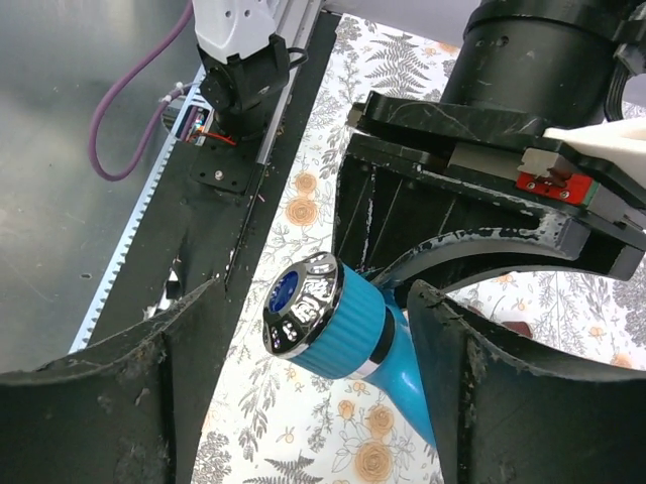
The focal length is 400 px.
- 3D distance between the surface at (335,328) and the surface at (140,123): 48.7 cm
- the surface at (469,127)/the surface at (249,155) closer to camera: the surface at (469,127)
- direct distance the surface at (249,155)–the surface at (257,310): 19.4 cm
- the surface at (257,310) depth: 44.6 cm
- d(the surface at (469,127), the surface at (108,430)): 12.1 cm
